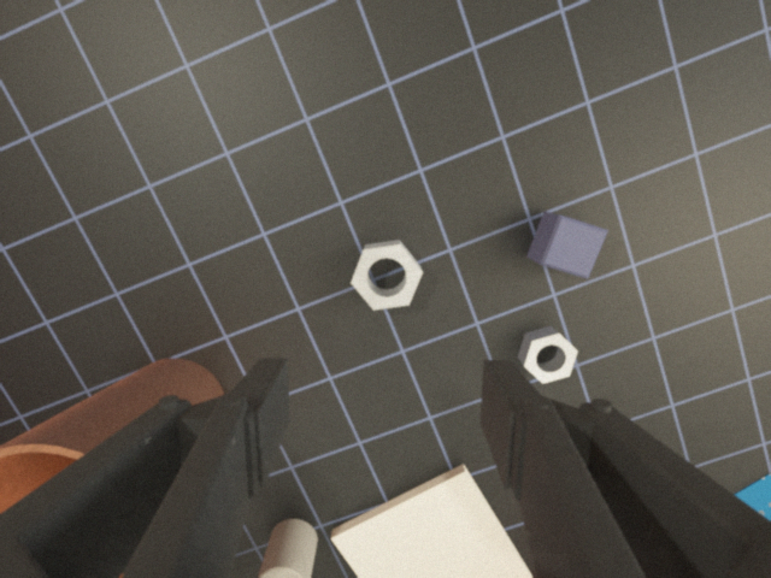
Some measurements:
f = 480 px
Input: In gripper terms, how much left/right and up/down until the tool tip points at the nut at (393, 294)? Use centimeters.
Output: 0.4 cm to the right; 0.6 cm up
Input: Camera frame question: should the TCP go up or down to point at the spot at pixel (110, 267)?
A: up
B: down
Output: A
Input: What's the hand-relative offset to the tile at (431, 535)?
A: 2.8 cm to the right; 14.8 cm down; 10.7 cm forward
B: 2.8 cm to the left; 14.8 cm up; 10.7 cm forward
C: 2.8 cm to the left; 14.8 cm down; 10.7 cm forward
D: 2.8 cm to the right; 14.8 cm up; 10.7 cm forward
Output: A
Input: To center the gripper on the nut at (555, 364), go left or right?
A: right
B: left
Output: A
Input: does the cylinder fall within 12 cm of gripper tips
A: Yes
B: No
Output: B
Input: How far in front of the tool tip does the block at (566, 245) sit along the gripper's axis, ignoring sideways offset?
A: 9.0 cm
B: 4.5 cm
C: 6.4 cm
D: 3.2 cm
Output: A
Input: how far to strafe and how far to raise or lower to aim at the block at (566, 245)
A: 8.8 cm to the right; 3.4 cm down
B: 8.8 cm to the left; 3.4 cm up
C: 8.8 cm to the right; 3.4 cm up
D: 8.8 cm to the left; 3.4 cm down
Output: C
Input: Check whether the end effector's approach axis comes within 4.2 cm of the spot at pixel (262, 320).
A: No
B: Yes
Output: A
